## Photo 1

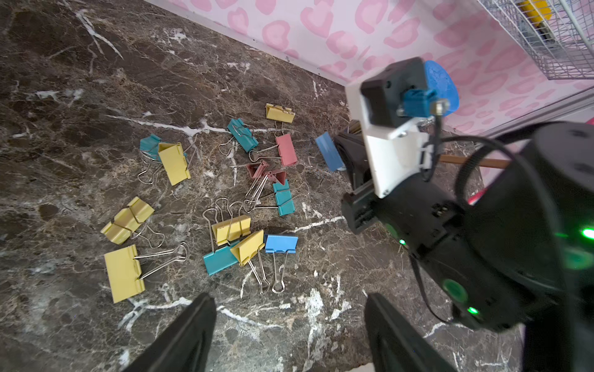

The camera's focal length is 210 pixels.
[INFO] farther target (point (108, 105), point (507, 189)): Point (108, 105).
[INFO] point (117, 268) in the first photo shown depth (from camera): 22.7 centimetres.
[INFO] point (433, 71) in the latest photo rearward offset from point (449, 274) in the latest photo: 10.8 centimetres.
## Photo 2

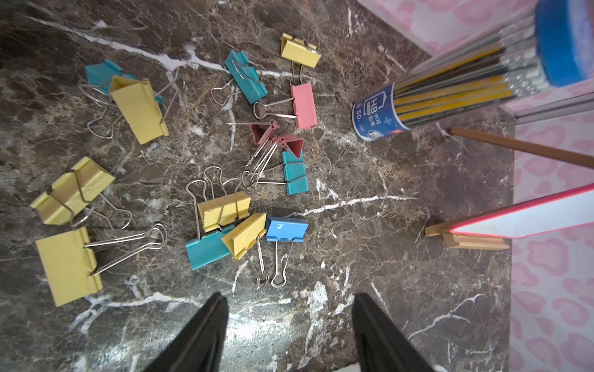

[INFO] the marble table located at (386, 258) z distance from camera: 34.6 centimetres.
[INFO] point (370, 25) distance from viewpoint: 34.6 centimetres.
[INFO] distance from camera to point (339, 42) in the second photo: 31.6 centimetres.
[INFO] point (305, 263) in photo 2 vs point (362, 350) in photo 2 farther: Point (305, 263) in photo 2.
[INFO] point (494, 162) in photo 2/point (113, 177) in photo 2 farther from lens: Point (494, 162) in photo 2.
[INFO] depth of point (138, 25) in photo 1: 32.5 centimetres.
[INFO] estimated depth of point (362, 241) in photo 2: 32.4 centimetres.
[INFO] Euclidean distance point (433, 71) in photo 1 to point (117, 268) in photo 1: 42.5 centimetres.
